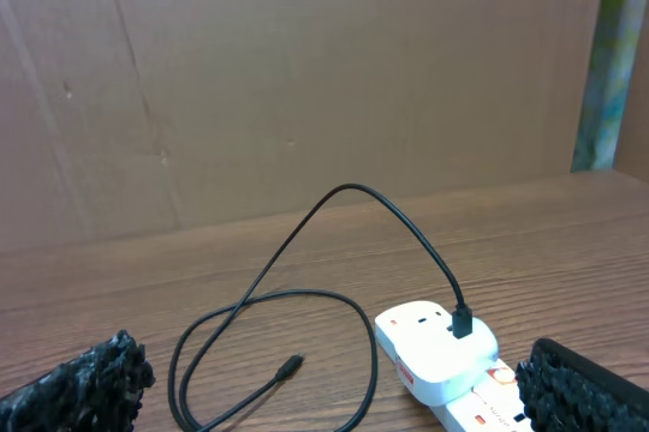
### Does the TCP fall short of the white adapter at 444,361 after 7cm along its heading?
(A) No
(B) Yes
(B)

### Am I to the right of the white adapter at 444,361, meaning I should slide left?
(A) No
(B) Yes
(A)

